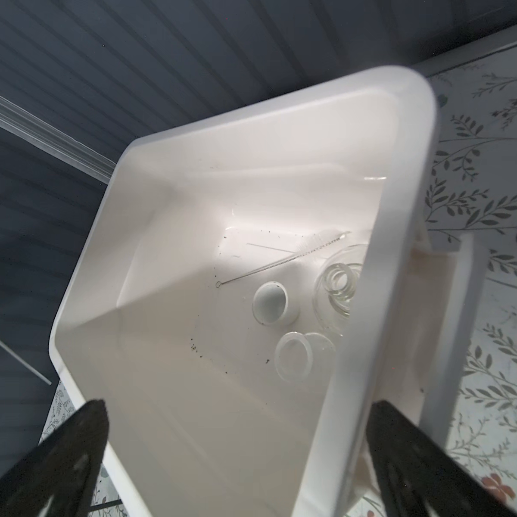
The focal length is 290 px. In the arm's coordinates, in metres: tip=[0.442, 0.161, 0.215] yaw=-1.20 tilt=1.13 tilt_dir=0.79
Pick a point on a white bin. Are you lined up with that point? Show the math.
White bin: at (223, 444)
Where the gripper would land if lowered straight down: (397, 418)
Error right in the image ≈ -0.107 m
Error up in the image ≈ -0.015 m
Image right, in the arm's axes = (cos(yaw), sin(yaw)) = (cos(-1.20), sin(-1.20)) = (0.362, -0.932)
Image up, in the arm's axes = (-sin(yaw), cos(yaw)) = (0.932, 0.362)
Move = error right · image right + error up · image up = -0.107 · (0.362, -0.932) + (-0.015) · (0.932, 0.362) = (-0.053, 0.094) m
New position = tip + move = (0.442, 0.161) + (-0.053, 0.094) = (0.389, 0.255) m
Distance to move = √((-0.053)² + 0.094²) = 0.108 m
Lined up (within 0.02 m)? 0.108 ≥ 0.02, so no
